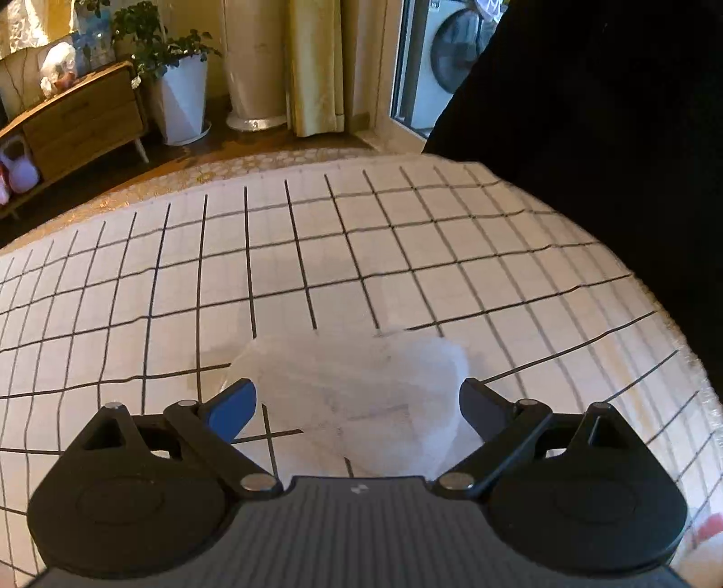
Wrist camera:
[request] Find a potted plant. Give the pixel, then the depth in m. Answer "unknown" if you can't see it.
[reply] <181, 90>, 1.007 m
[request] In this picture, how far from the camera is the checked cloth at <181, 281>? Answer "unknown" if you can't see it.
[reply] That's 0.225 m.
